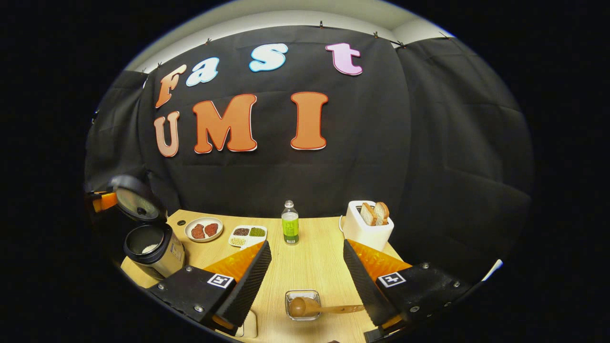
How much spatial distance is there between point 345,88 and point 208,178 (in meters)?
0.886

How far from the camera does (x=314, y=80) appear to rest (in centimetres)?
60.7

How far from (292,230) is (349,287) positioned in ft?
1.007

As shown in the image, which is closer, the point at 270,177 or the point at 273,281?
the point at 273,281

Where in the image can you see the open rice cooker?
(153, 250)

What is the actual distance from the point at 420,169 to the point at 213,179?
111.7 cm

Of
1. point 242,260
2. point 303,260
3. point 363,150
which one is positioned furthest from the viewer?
point 363,150

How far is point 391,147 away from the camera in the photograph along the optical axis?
0.728 metres

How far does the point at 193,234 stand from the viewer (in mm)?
517

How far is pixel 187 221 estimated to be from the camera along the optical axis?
24.73 inches

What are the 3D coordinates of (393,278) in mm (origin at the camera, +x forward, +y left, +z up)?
(60, -54, -71)

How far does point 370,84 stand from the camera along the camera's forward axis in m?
0.628

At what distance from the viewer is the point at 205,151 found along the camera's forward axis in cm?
65.1

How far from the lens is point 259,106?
2.040 feet

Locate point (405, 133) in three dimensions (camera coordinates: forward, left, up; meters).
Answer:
(0.710, -0.567, 0.269)

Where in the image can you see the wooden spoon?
(314, 308)

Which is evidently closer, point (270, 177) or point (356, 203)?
point (356, 203)

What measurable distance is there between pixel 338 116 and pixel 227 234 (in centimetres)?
81.4

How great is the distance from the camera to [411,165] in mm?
726
